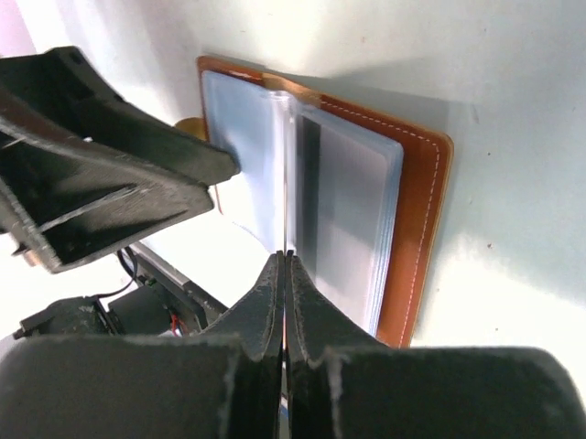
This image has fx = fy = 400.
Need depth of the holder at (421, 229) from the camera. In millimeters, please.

around 145 mm

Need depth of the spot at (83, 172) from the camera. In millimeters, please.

around 180 mm

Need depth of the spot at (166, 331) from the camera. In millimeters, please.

around 458 mm

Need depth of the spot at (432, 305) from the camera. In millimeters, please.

around 160 mm

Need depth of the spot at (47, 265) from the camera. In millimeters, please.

around 184 mm

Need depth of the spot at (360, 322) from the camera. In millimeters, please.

around 185 mm

